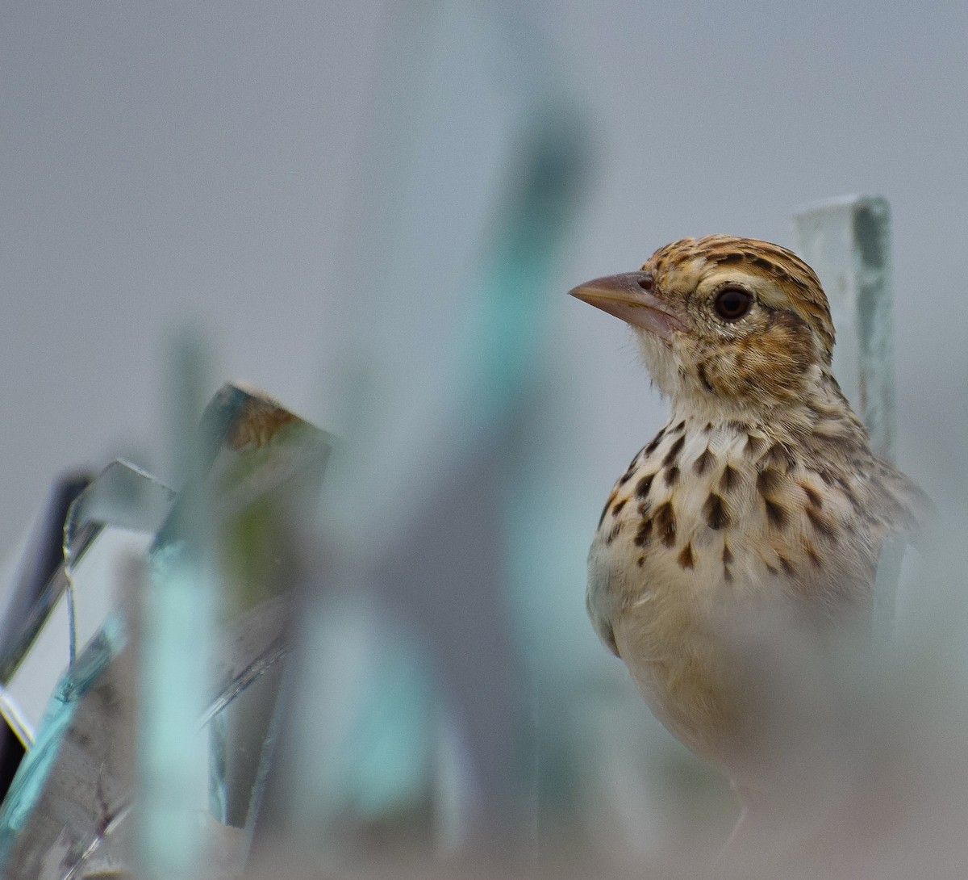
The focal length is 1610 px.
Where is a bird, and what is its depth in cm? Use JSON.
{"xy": [740, 511], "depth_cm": 20.2}
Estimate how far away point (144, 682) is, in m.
0.16
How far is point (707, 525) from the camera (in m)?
0.20
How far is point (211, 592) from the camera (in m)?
0.16
